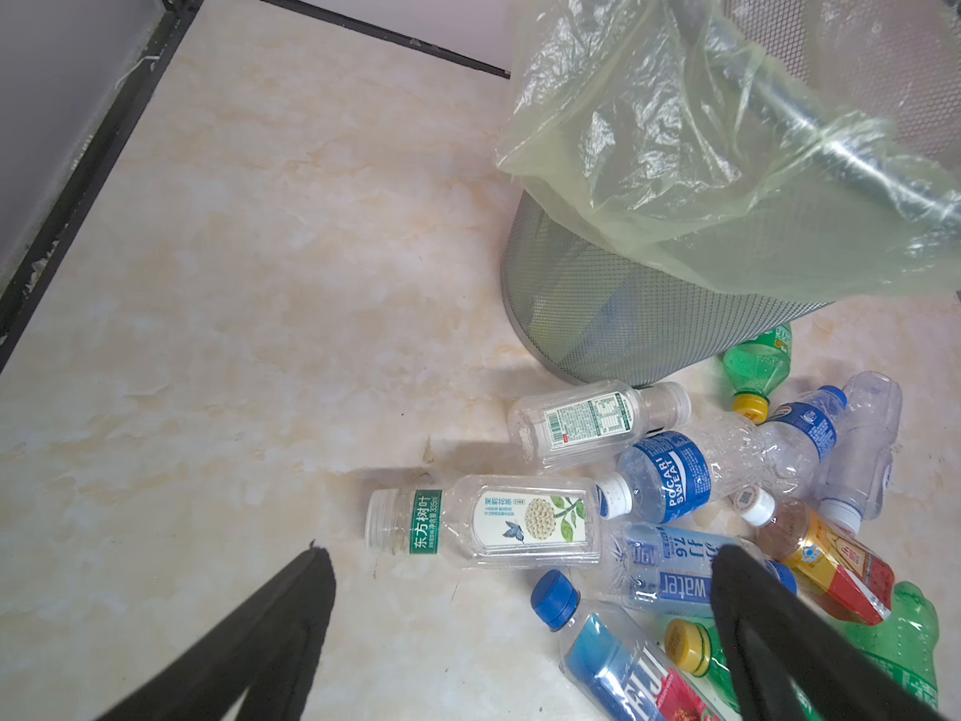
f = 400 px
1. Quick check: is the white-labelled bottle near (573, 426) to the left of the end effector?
No
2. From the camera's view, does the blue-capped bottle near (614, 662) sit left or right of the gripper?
Right
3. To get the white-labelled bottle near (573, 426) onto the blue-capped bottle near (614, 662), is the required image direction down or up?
Down
